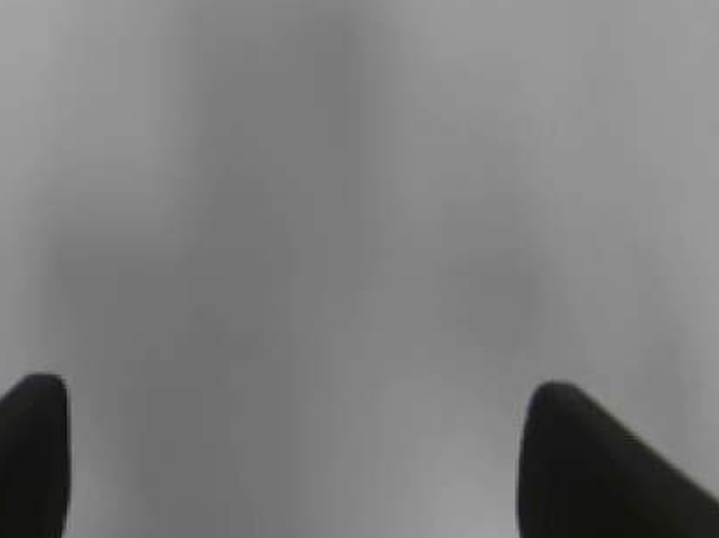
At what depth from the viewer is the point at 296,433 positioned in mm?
210

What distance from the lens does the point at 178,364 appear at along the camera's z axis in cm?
21.4

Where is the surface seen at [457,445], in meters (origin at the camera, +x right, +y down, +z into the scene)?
(0.022, 0.040, 0.207)

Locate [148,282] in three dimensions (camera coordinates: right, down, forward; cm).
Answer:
(-5.3, 0.3, 21.6)

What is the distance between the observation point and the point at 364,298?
0.695 ft

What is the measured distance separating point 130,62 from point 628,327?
0.461 ft

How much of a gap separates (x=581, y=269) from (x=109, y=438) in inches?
4.74

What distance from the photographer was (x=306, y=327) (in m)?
0.212

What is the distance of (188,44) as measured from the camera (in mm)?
223

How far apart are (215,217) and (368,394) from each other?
0.190 feet

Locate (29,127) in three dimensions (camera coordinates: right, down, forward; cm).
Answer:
(-8.8, -3.8, 22.3)

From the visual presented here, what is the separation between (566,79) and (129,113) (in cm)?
11.2

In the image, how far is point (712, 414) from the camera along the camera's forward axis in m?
0.203

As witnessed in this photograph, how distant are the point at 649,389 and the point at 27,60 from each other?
177mm

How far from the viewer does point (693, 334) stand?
20.5 cm

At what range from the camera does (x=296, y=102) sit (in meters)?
0.219

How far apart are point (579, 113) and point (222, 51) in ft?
0.300

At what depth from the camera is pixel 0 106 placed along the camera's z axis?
0.225 meters
